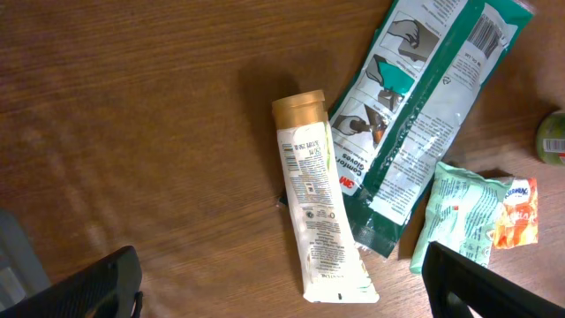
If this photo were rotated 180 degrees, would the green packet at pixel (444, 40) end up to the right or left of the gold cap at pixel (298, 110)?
left
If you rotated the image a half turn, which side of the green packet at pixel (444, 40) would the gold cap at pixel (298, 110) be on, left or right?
right
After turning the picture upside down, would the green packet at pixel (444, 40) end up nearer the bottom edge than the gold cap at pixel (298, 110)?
yes
